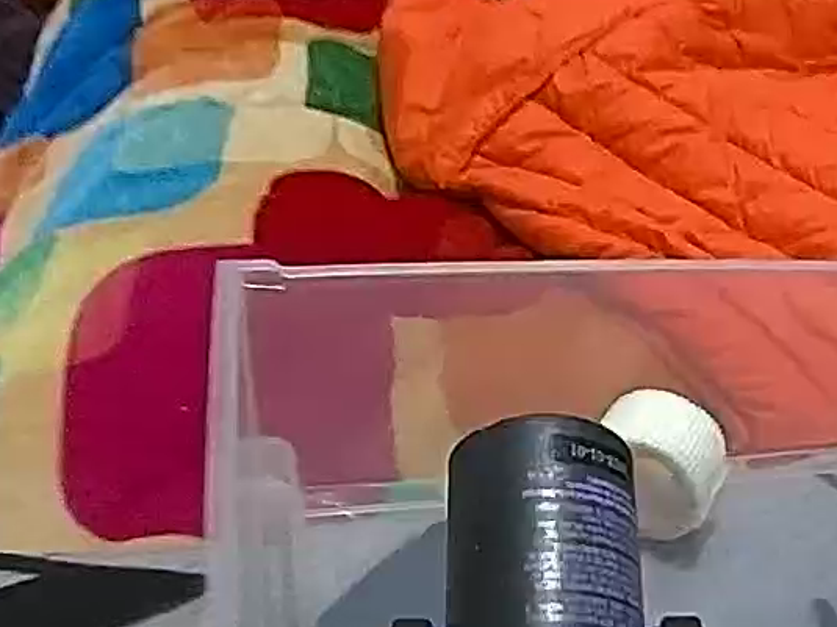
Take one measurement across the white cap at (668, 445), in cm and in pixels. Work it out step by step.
Actual size ≈ 4.0 cm
Edge pixels: (649, 390), (697, 525)
Apparent size = sqrt((697 - 649)^2 + (525 - 390)^2) = 143 px
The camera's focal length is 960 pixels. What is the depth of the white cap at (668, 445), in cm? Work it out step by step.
Distance from the camera = focal length * actual size / apparent size = 960 * 4.0 / 143 = 26.9 cm
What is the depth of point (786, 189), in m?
0.512
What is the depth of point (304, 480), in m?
0.276
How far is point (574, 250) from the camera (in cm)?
48.6
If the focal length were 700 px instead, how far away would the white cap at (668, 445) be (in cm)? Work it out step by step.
Distance from the camera = focal length * actual size / apparent size = 700 * 4.0 / 143 = 19.6 cm
